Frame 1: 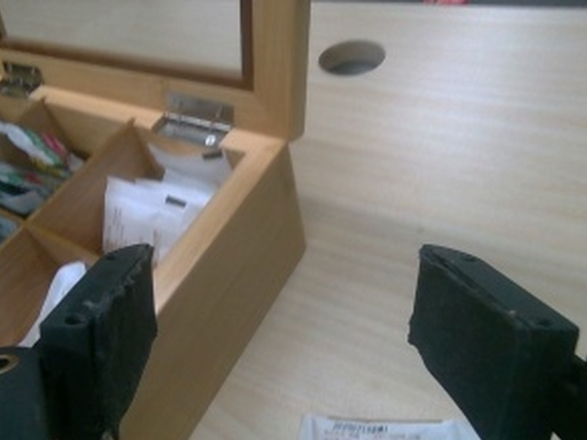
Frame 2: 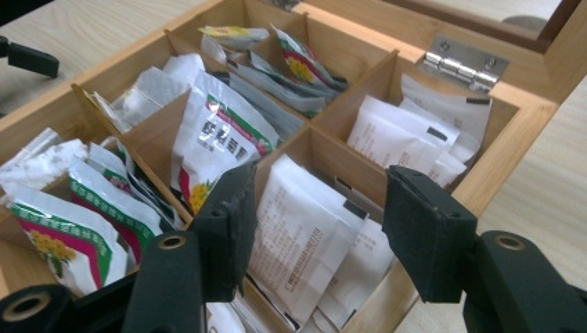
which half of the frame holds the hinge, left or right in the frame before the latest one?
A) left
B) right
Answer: A) left
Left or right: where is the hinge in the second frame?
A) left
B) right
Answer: B) right
